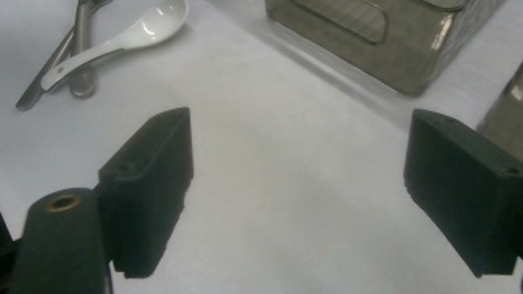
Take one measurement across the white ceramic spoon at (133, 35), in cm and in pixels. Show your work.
Physical size ≈ 13.2 cm
Edges: (41, 82), (188, 8)
Apparent size = √((188 − 41)² + (82 − 8)²) = 165 px
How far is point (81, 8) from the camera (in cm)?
31.7
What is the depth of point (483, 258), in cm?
7.2
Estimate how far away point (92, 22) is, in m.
0.321
